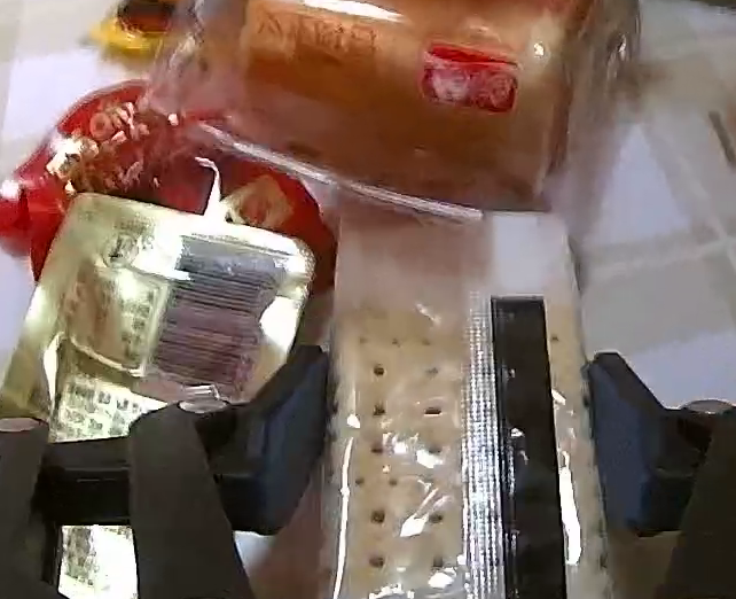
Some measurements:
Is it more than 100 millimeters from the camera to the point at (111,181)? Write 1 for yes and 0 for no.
1
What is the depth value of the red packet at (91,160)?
It's about 195 millimeters away.
